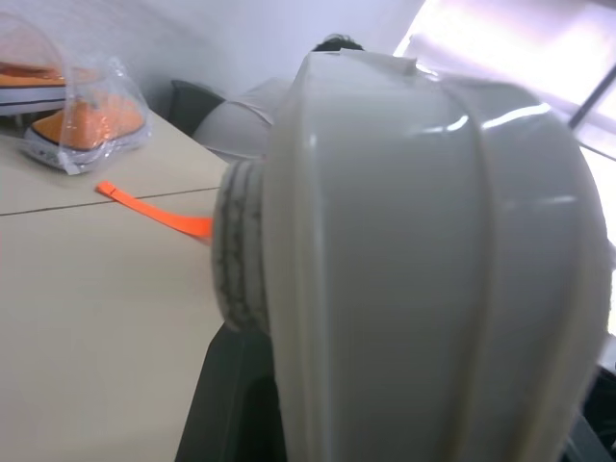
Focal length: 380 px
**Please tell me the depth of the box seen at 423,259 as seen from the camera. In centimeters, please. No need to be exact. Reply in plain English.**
The distance from the camera to the box seen at 423,259 is 5 centimeters.

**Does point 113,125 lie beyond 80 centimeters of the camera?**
no

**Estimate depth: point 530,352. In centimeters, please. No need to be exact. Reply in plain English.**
The estimated depth of point 530,352 from the camera is 5 centimeters.

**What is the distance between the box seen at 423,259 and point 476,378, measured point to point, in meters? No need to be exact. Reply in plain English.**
Taking depth into account, the box seen at 423,259 and point 476,378 are 0.02 meters apart.

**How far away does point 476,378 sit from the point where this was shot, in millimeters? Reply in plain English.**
Point 476,378 has a depth from the camera of 51 millimeters.

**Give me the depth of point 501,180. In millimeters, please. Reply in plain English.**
The distance from the camera to point 501,180 is 48 millimeters.

